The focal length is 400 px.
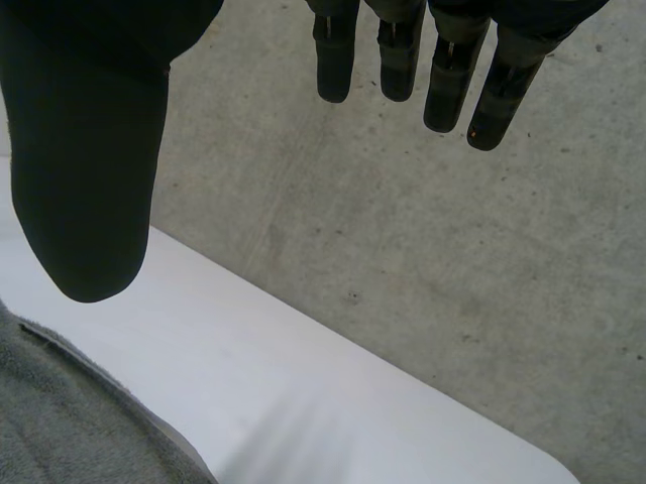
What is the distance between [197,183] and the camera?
78.7 cm

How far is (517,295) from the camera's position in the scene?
64.2 cm

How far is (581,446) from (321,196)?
1.947ft

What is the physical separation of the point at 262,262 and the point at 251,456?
0.427 m

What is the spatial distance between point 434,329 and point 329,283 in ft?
0.654

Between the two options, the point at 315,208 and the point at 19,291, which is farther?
the point at 315,208

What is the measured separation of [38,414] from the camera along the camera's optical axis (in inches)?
11.56

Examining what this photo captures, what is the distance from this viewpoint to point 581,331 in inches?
24.43

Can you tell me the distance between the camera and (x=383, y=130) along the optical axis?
2.231 feet

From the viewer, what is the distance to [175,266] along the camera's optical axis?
68.6 cm

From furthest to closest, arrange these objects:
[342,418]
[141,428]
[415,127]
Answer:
[415,127]
[342,418]
[141,428]

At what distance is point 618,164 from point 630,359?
299 mm

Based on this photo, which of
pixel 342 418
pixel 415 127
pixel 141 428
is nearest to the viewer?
pixel 141 428

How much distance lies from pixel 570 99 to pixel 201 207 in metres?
0.662

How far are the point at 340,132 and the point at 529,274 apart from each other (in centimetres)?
39.3

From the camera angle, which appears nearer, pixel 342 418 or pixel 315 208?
pixel 342 418

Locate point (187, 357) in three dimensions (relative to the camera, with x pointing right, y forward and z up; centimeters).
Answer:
(-15.3, 45.9, -13.8)

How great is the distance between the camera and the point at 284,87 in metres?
0.722

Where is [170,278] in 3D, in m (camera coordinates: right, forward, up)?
(-0.237, 0.630, -0.064)

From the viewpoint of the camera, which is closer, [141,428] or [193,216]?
[141,428]

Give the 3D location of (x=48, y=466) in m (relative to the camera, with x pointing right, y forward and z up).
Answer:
(-0.182, 0.266, -0.154)

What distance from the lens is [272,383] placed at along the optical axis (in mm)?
484

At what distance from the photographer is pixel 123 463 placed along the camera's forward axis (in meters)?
0.289
